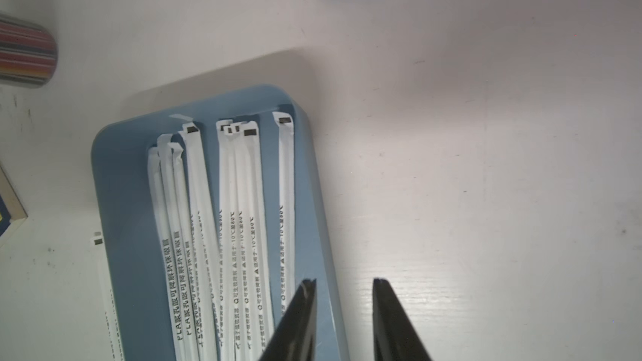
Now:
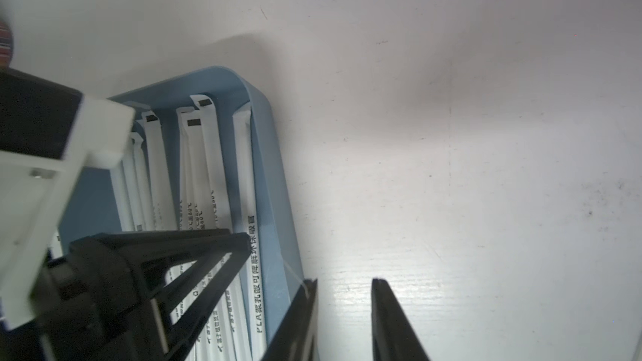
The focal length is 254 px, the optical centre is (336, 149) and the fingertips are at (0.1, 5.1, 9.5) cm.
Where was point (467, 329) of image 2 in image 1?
[498, 342]
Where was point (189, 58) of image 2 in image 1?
[230, 73]
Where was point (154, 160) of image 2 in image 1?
[194, 170]
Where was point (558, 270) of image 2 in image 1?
[590, 287]
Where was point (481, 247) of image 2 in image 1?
[514, 261]
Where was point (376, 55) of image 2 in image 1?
[412, 73]
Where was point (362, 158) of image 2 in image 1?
[397, 172]
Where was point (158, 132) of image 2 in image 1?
[198, 142]
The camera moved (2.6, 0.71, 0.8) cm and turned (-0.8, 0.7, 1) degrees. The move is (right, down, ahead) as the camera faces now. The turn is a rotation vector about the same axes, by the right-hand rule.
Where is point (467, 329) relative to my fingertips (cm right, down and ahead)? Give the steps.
Same point in image 1: (498, 342)
Lens distortion: small
Without the rotation = (498, 342) rotated by (0.8, -0.7, -1) degrees = (495, 332)
Shift in x = 495 − 467 = 28 px
Pixels from centre = 495 − 336 = 159 px
Depth = (focal length × move right − pixels from centre × move ahead) ÷ shift = (254 × 2.6 − 159 × 0.8) ÷ 28 = (660.4 − 127.2) ÷ 28 = 533.2 ÷ 28 = 19.0 cm
Right of the camera ≈ 9.8 cm
Down from the camera ≈ 12.5 cm
Offset = (right, down, depth) − fingertips = (9.8, 12.5, 19.0) − (0.1, 5.1, 9.5) = (9.7, 7.4, 9.5) cm
Is that point where the fingertips would close? no
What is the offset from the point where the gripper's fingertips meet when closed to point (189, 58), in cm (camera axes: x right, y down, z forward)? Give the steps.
Same point in image 1: (230, 73)
Lens distortion: small
Without the rotation = (230, 73) rotated by (0.8, -0.7, -1) degrees = (225, 71)
Shift in x = 225 − 189 = 36 px
Pixels from centre = 225 − 336 = -111 px
Depth = (focal length × move right − pixels from centre × move ahead) ÷ shift = (254 × 2.6 − (-111) × 0.8) ÷ 36 = (660.4 − (-88.8)) ÷ 36 = 749.2 ÷ 36 = 20.8 cm
Right of the camera ≈ -12.1 cm
Down from the camera ≈ -7.0 cm
Offset = (right, down, depth) − fingertips = (-12.1, -7.0, 20.8) − (0.1, 5.1, 9.5) = (-12.2, -12.1, 11.3) cm
Is that point where the fingertips would close? no
